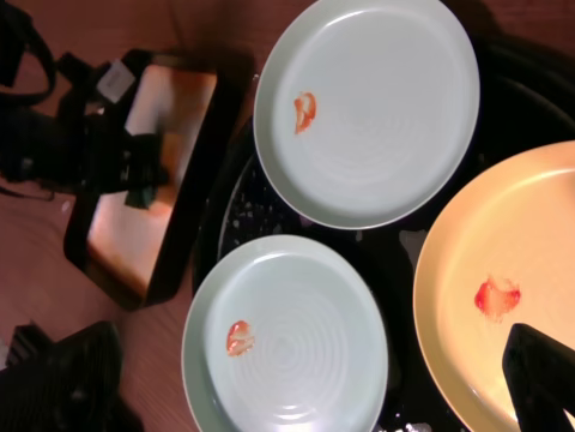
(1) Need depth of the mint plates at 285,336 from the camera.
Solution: 32.5 cm
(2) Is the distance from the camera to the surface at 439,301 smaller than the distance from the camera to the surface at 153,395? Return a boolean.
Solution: True
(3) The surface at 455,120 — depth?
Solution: 26.2 cm
